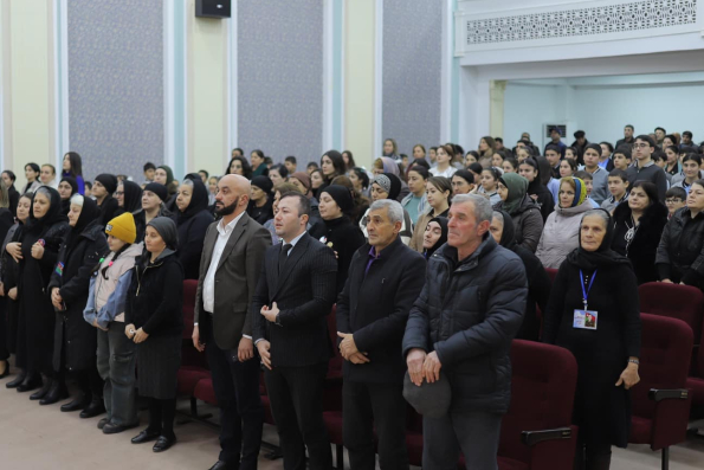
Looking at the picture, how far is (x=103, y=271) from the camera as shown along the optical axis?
17.4 feet

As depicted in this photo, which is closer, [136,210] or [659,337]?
[659,337]

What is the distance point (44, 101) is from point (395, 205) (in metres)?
7.94

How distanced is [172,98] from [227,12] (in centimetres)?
138

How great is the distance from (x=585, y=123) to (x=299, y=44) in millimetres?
8600

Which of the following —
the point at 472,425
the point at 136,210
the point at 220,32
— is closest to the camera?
the point at 472,425

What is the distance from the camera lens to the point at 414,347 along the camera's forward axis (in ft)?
11.3

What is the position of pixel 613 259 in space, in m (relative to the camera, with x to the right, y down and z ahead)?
(1.13, 0.11, 4.06)

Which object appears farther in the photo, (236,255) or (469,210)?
(236,255)

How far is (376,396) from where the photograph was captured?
379 centimetres

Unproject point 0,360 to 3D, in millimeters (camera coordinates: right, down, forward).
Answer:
(-2522, 902, 6441)

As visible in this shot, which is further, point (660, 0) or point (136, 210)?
point (660, 0)

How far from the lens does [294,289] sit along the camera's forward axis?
403 centimetres

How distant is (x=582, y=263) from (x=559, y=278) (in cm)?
16

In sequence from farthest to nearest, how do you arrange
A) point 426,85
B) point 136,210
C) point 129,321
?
point 426,85
point 136,210
point 129,321

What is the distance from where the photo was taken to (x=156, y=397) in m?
4.93

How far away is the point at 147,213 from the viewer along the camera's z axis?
5.53 meters

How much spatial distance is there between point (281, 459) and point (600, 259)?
6.56 ft

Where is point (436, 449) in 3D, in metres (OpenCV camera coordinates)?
(0.32, 0.82, 3.55)

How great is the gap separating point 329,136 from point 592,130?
26.6ft

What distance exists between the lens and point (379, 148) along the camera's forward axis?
47.2 ft

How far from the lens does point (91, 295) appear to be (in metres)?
5.35

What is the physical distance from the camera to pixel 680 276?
5.68 metres
